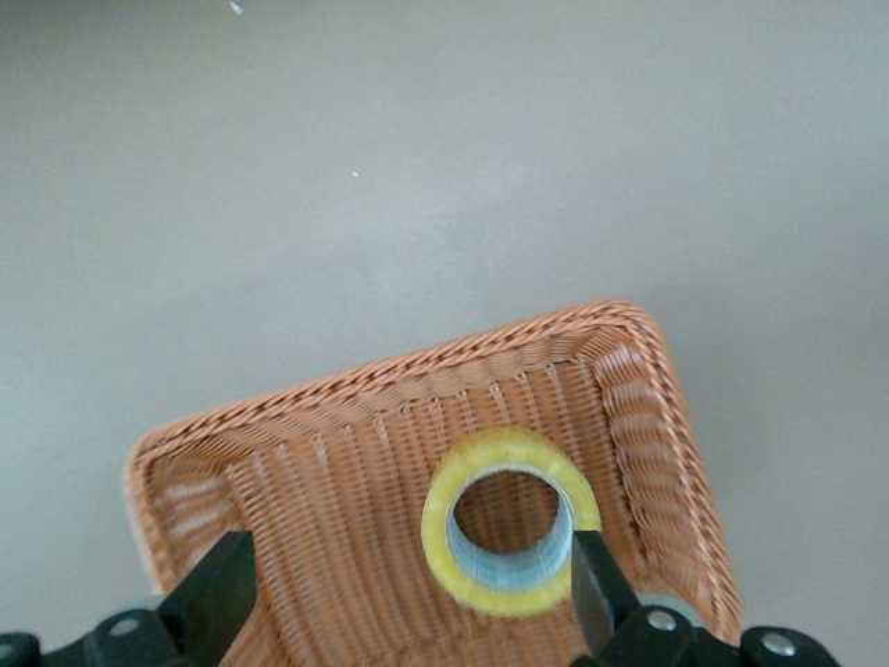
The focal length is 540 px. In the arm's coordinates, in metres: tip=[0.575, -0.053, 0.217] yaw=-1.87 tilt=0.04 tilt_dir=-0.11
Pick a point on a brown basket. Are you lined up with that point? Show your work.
Brown basket: at (322, 466)
Spot straight below the gripper: (437, 412)
Error right in the image ≈ -0.083 m
Error up in the image ≈ -0.037 m
Image right, in the arm's axes = (cos(yaw), sin(yaw)) = (cos(-1.87), sin(-1.87)) = (-0.295, -0.956)
Image up, in the arm's axes = (-sin(yaw), cos(yaw)) = (0.956, -0.295)
Move = error right · image right + error up · image up = -0.083 · (-0.295, -0.956) + (-0.037) · (0.956, -0.295) = (-0.011, 0.090) m
Goal = tip + move = (0.575, -0.053) + (-0.011, 0.090) = (0.564, 0.037) m
Length of the move = √((-0.011)² + 0.090²) = 0.091 m
Lined up (within 0.02 m)? 0.091 ≥ 0.02, so no
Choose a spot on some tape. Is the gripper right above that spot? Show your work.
Tape: at (525, 582)
Spot straight below the gripper: (437, 412)
Error right in the image ≈ 0.055 m
Error up in the image ≈ -0.101 m
Image right, in the arm's axes = (cos(yaw), sin(yaw)) = (cos(-1.87), sin(-1.87)) = (-0.295, -0.956)
Image up, in the arm's axes = (-sin(yaw), cos(yaw)) = (0.956, -0.295)
Move = error right · image right + error up · image up = 0.055 · (-0.295, -0.956) + (-0.101) · (0.956, -0.295) = (-0.113, -0.023) m
Goal = tip + move = (0.575, -0.053) + (-0.113, -0.023) = (0.462, -0.076) m
Length of the move = √((-0.113)² + (-0.023)²) = 0.115 m
Lined up (within 0.02 m)? 0.115 ≥ 0.02, so no
